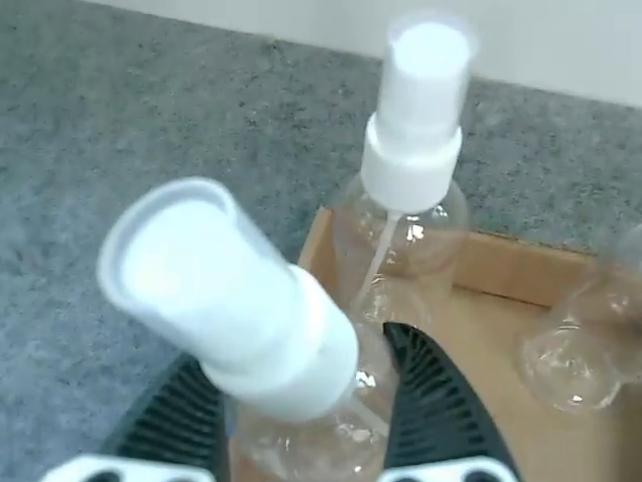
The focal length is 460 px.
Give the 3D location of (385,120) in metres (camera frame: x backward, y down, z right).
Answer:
(-0.098, -0.026, 0.014)

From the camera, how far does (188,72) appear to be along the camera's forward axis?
0.303m

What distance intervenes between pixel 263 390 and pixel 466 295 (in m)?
0.154

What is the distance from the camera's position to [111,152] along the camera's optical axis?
0.895 feet

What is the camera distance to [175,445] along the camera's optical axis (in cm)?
7.8

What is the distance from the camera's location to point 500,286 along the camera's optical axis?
0.200 m

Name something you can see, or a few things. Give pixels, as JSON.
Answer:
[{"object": "upright capped clear bottle", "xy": [409, 200]}]

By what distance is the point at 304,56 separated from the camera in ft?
0.989

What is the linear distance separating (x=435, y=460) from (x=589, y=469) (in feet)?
0.438

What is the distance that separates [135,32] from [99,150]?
0.355 ft

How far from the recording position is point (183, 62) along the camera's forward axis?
30.8 centimetres

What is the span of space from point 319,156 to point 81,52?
19.5cm

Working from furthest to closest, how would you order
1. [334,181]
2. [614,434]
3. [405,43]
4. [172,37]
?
[172,37] > [334,181] > [614,434] > [405,43]

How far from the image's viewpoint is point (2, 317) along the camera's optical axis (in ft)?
0.738

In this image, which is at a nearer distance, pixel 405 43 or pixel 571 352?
pixel 405 43

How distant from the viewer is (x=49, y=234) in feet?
0.810

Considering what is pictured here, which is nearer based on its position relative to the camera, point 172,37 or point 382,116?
point 382,116

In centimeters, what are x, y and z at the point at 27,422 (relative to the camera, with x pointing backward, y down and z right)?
(-19.8, 7.8, -12.5)
